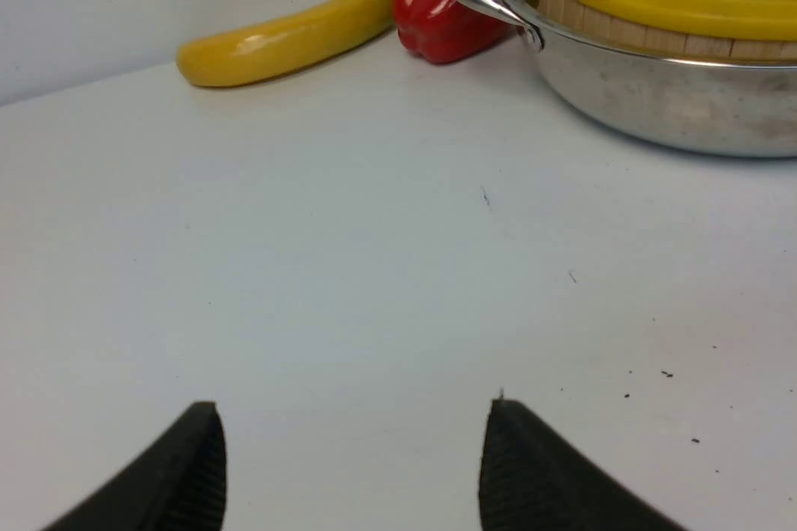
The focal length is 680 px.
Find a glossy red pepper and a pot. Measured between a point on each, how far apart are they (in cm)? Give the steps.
Glossy red pepper: at (447, 31), depth ≈ 43.7 cm
Pot: at (718, 108), depth ≈ 30.7 cm
Gap across the image ≈ 13.0 cm
Depth gap = 43.7 - 30.7 = 13.0 cm
Total distance = √(gap across the image² + depth gap²) = √(13.0² + 13.0²) = 18.4 cm
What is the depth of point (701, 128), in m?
0.32
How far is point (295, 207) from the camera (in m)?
0.39
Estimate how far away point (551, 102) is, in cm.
41.2
